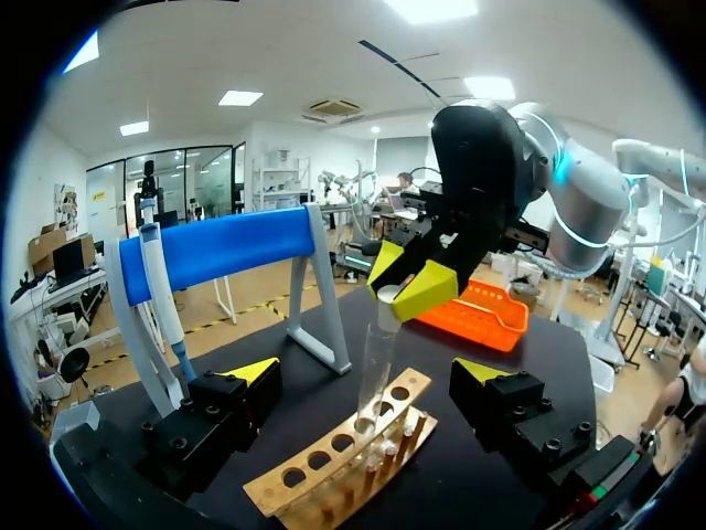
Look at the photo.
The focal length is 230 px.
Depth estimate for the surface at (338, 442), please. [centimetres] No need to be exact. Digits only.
25

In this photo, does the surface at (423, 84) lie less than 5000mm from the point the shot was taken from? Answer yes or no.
Yes.

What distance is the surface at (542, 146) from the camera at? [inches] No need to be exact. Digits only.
6

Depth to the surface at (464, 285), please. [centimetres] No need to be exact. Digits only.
14

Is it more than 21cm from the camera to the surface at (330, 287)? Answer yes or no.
Yes.

